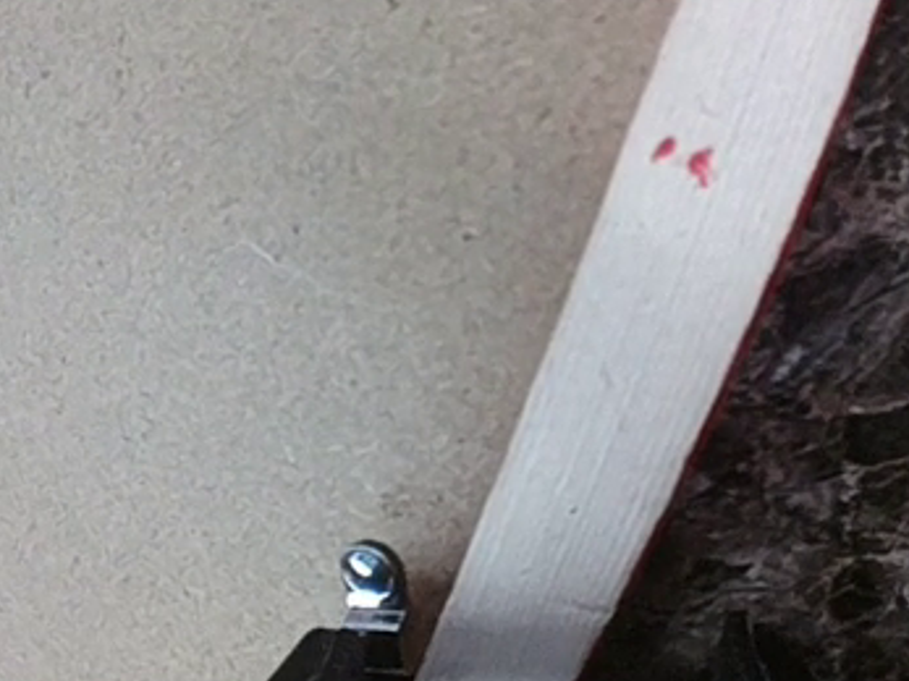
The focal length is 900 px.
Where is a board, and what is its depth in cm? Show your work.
Position in the image: (760, 53)
Edge pixels: (610, 183), (782, 248)
Span in pixels = √((782 − 610)² + (248 − 183)²) = 184 px
Physical span ≈ 1.5 cm
Distance from the camera = focal length × physical span / span in pixels = 900 × 1.5 / 184 = 7.3 cm
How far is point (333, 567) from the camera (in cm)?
10.4
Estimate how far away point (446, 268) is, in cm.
9.5
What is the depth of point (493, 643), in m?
0.085
